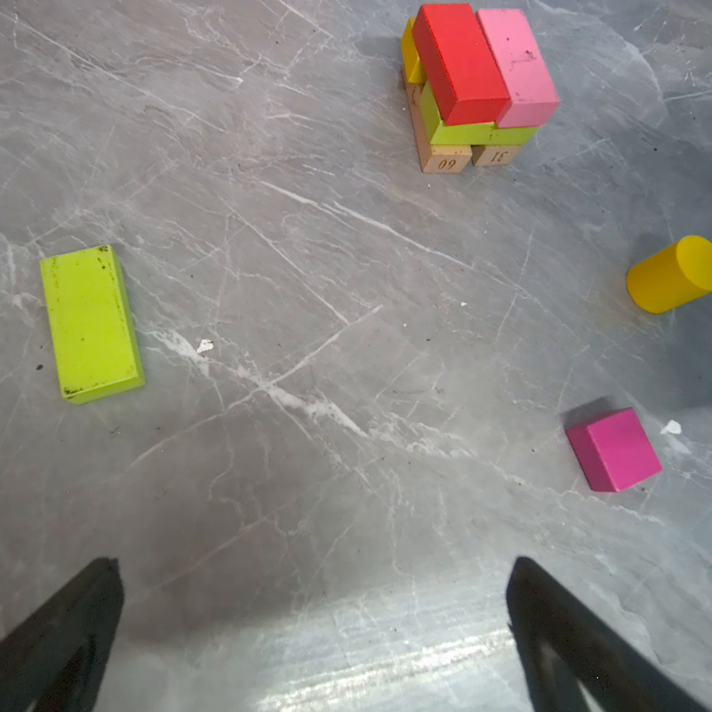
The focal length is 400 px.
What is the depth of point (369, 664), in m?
0.166
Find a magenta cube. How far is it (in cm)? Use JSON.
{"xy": [614, 450], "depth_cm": 19.1}
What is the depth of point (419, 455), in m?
0.192
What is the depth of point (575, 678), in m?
0.074
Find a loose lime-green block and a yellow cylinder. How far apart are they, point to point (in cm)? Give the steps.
Loose lime-green block: at (93, 323), depth ≈ 17.2 cm
Yellow cylinder: at (677, 274), depth ≈ 20.9 cm
Offset in the image plane ≈ 28.4 cm
Depth offset = 20.9 - 17.2 = 3.7 cm
Distance = sqrt(offset in the image plane^2 + depth offset^2) = sqrt(28.4^2 + 3.7^2) = 28.6 cm
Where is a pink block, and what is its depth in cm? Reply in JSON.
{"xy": [519, 64], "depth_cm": 20.9}
